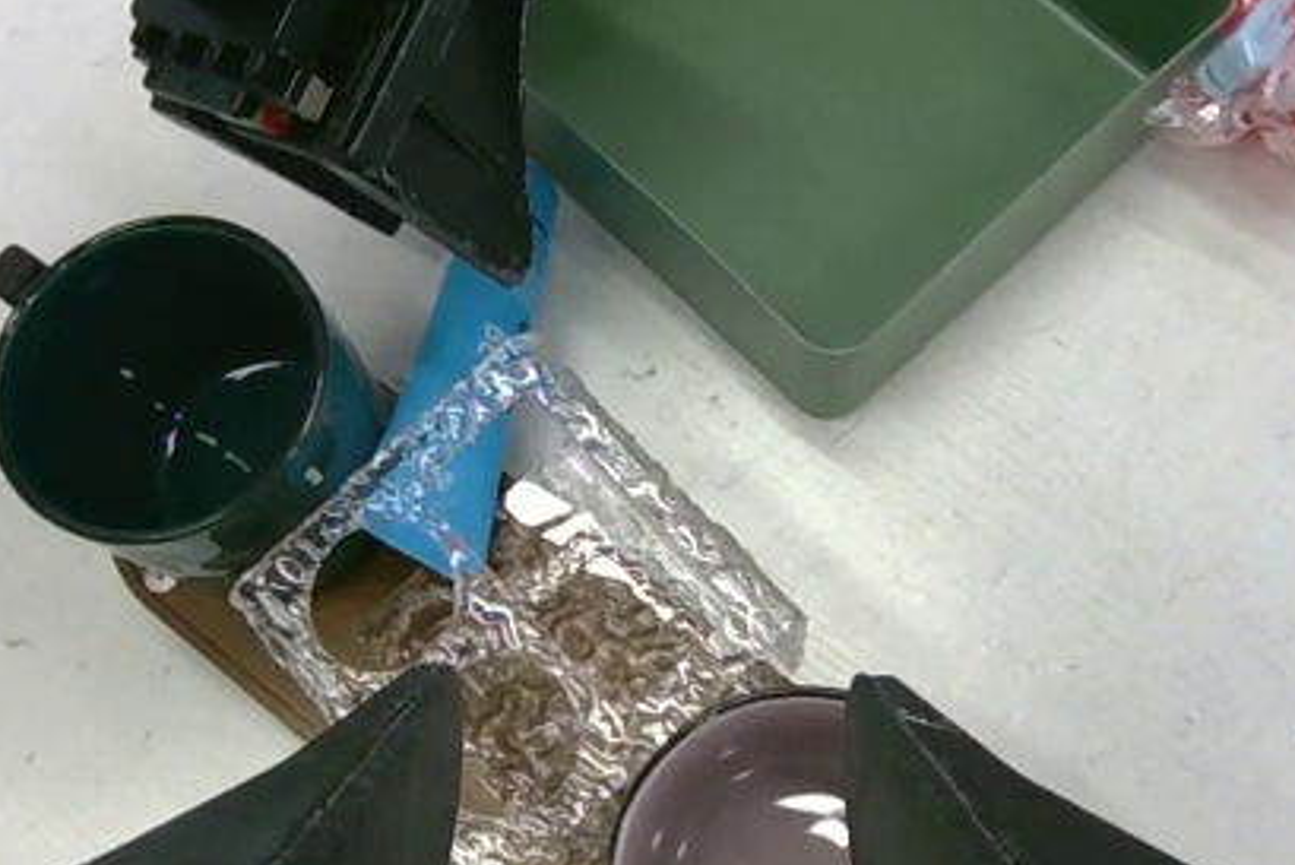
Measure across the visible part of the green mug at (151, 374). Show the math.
Actual size ≈ 9.4 cm
Edge pixels: (64, 258), (275, 539)
Size in pixels = √((275 − 64)² + (539 − 258)²) = 351 px
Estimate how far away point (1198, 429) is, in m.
0.41
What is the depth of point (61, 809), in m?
0.40
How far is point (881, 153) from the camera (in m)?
0.44
